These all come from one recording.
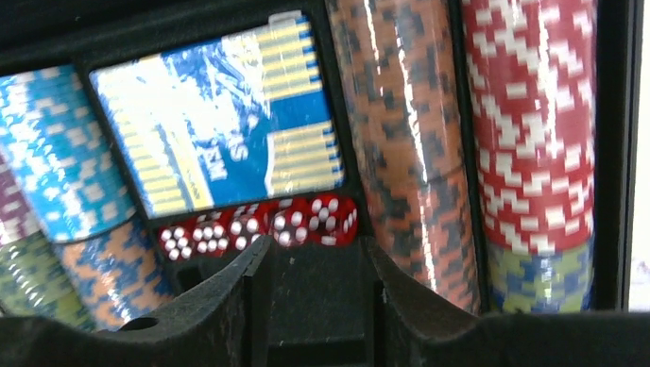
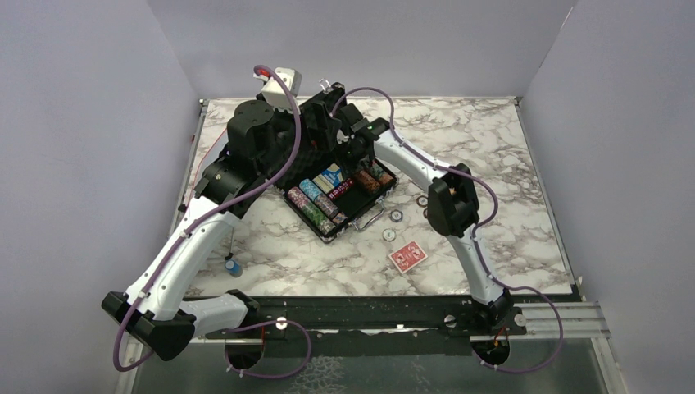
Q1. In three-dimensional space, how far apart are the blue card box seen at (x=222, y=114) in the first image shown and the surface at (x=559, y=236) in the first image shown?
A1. 13.2 cm

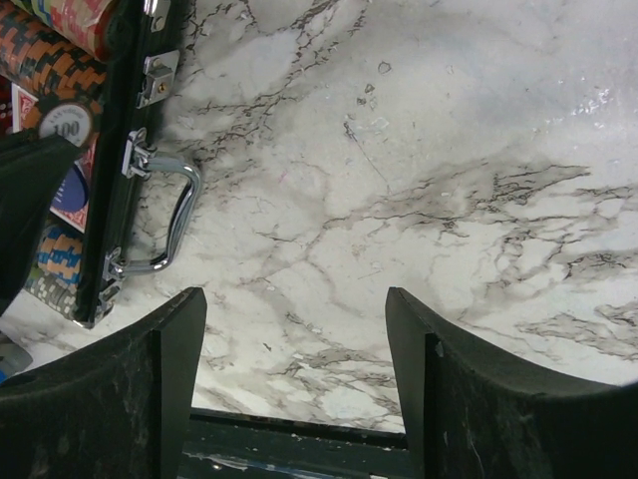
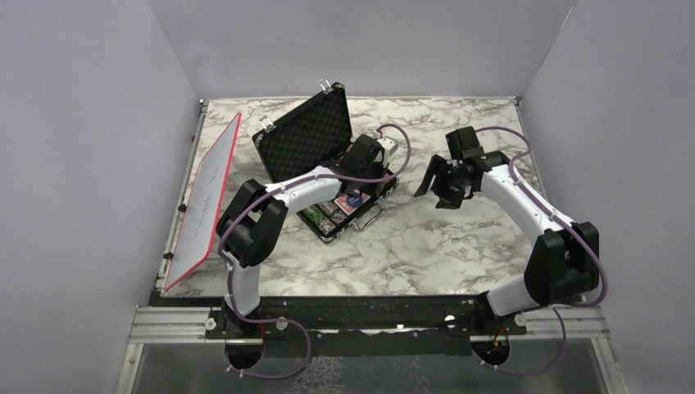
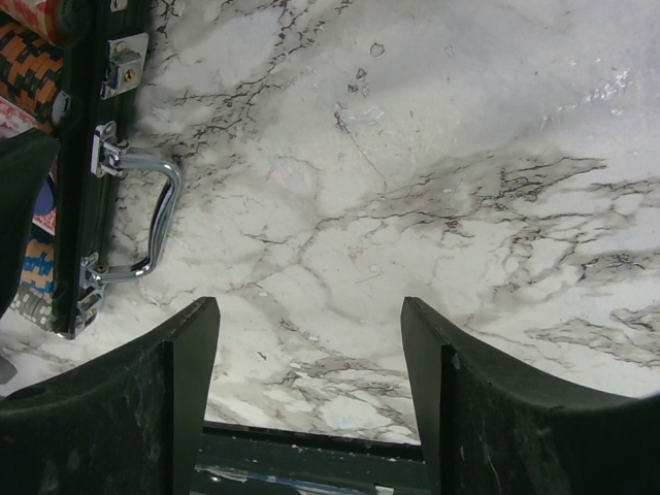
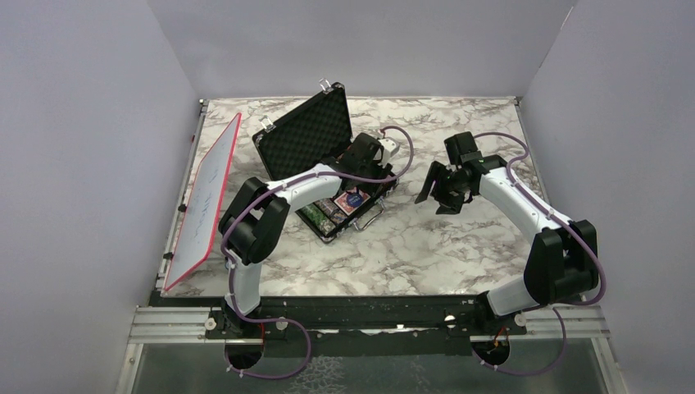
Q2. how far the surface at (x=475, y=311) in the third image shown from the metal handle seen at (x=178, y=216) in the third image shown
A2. 19.4 cm

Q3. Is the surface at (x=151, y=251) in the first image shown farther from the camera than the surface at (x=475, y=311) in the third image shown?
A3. no

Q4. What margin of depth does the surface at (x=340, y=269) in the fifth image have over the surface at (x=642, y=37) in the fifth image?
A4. 10.7 cm

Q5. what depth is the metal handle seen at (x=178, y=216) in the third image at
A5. 28.1 cm

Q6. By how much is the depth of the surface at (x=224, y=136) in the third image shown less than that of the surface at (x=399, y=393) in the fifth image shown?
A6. 5.6 cm

